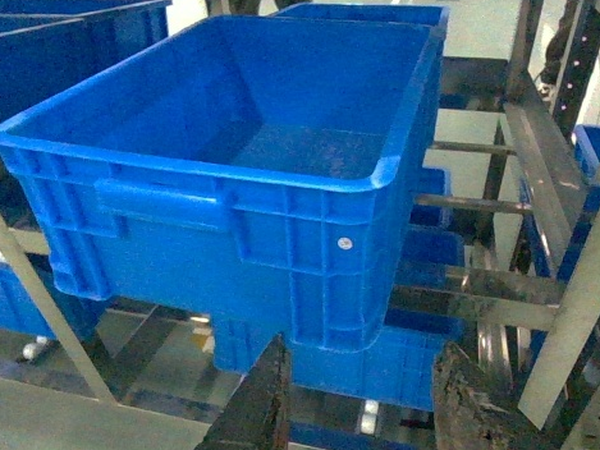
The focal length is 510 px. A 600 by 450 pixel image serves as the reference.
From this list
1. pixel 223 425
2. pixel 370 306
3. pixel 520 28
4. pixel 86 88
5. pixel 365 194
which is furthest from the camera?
pixel 520 28

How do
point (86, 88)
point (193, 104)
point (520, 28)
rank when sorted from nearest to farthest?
1. point (86, 88)
2. point (193, 104)
3. point (520, 28)

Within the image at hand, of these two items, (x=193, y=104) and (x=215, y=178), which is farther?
(x=193, y=104)

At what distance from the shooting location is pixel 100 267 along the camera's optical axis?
462 millimetres

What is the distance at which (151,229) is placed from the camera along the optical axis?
41.0 centimetres

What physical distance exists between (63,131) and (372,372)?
60.0 cm

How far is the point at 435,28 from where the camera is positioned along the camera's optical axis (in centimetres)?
68.0

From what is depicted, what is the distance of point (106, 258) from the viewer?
453mm

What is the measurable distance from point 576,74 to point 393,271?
79.3 cm

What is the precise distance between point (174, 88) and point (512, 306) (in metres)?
0.475

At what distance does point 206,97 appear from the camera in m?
0.745

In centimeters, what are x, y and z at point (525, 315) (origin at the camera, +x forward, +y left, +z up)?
(51.4, -23.0, -9.2)

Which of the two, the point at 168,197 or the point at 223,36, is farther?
the point at 223,36

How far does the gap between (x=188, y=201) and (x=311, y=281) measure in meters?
0.109

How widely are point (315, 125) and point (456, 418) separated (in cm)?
73.6

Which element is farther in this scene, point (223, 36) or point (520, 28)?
point (520, 28)

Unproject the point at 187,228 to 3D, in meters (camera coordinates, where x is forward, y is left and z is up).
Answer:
(0.395, 0.086, -0.003)

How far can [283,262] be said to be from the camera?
1.271 feet

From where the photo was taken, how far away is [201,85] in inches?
28.51

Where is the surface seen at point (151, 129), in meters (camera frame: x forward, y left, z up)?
(0.621, 0.177, 0.114)

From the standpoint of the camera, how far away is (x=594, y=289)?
475mm

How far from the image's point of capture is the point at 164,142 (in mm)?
654

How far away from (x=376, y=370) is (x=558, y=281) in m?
0.392
